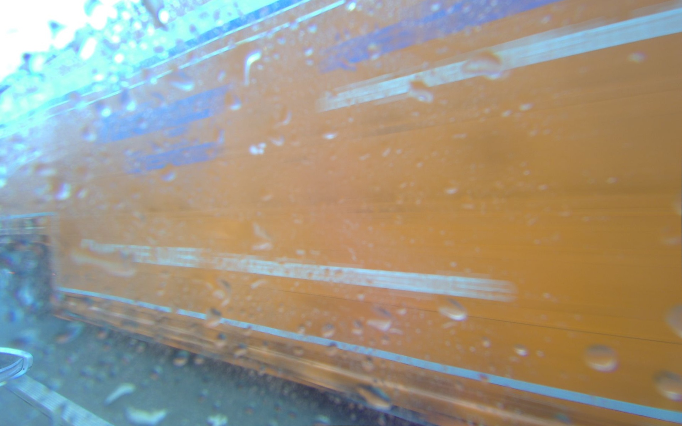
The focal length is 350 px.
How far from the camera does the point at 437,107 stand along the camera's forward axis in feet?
7.32

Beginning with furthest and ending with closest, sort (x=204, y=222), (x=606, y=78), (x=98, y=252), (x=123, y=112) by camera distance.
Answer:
1. (x=98, y=252)
2. (x=123, y=112)
3. (x=204, y=222)
4. (x=606, y=78)

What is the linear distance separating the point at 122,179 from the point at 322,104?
3.02 meters

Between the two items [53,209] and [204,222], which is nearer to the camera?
[204,222]

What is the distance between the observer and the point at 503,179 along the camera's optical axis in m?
2.02

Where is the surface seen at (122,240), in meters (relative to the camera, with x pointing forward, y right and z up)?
(4.33, -2.72, -0.25)

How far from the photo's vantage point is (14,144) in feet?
19.5

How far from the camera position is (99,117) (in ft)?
14.8

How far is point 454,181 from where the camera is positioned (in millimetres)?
2177

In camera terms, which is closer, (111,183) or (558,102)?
(558,102)

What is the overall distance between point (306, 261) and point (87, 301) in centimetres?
360

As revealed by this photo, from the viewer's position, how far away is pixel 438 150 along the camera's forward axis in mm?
2222

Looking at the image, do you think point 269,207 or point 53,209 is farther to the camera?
point 53,209

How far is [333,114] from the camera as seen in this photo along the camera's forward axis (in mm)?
2665

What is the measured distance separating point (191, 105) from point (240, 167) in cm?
94

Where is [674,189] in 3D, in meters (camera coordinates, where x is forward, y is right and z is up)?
(1.60, 1.53, 0.13)

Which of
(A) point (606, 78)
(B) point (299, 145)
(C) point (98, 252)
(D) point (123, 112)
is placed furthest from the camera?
(C) point (98, 252)

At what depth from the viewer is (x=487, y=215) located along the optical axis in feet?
6.80

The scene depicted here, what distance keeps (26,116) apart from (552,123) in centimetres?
748

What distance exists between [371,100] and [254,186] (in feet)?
4.19

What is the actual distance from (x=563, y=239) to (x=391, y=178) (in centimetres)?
107

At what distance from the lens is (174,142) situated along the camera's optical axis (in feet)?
12.1

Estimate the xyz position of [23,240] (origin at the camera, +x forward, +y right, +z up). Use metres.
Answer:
(6.09, -5.54, -0.35)
